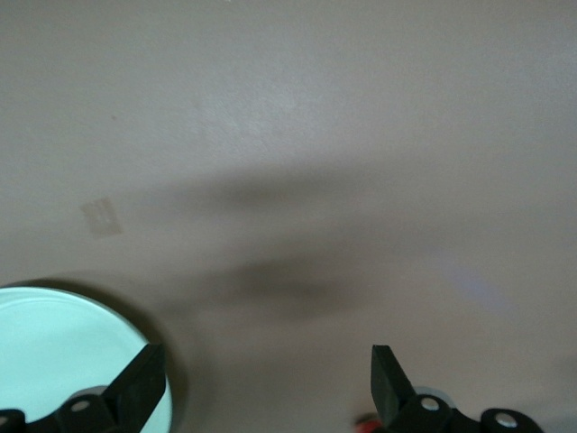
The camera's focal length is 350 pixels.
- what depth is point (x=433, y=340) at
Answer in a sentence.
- Relative to the camera, point (x=433, y=340) sits at a depth of 12.4 in.
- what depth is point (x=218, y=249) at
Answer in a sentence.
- Relative to the camera, point (x=218, y=249) sits at a depth of 11.1 in.
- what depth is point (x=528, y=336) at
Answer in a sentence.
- Relative to the camera, point (x=528, y=336) sits at a depth of 12.7 in.
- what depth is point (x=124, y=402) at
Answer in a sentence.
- Relative to the camera, point (x=124, y=402) sits at a depth of 4.5 in.
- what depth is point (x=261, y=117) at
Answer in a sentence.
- Relative to the camera, point (x=261, y=117) sits at a depth of 10.4 in.
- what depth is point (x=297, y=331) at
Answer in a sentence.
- Relative to the camera, point (x=297, y=331) sits at a depth of 11.9 in.
